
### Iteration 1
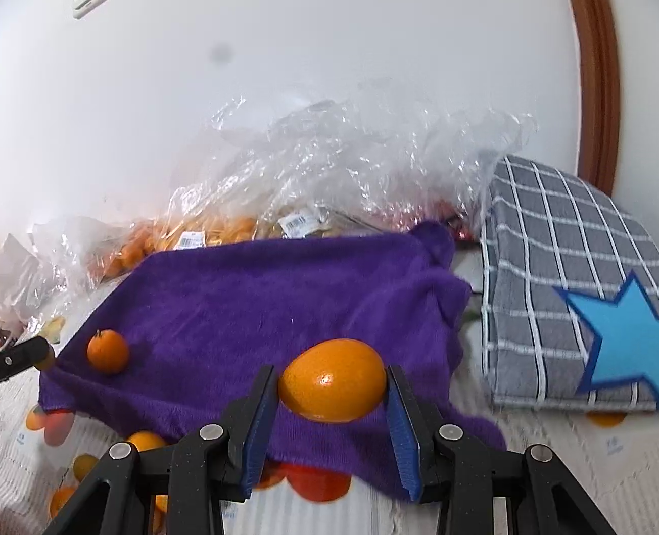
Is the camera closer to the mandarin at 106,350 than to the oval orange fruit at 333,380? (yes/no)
no


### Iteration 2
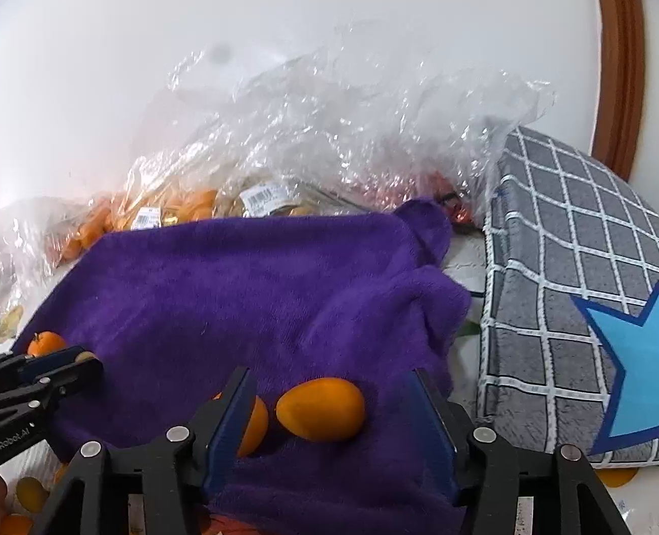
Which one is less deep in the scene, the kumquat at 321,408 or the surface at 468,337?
the kumquat at 321,408

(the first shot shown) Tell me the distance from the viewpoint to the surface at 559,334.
180 millimeters

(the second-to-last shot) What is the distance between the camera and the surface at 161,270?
347 millimeters

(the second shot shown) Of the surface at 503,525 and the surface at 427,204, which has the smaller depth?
the surface at 503,525

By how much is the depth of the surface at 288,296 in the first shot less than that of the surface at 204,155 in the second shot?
50 millimeters

